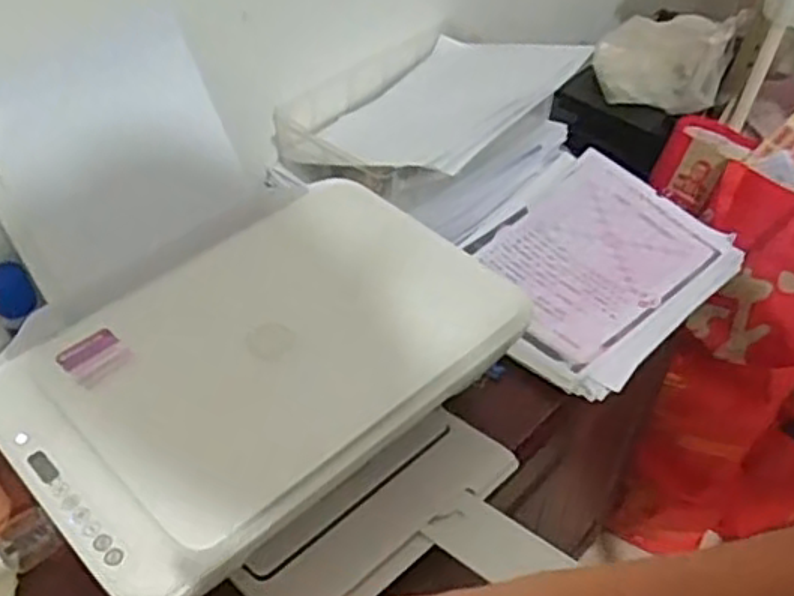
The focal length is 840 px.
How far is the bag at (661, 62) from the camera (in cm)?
120.5
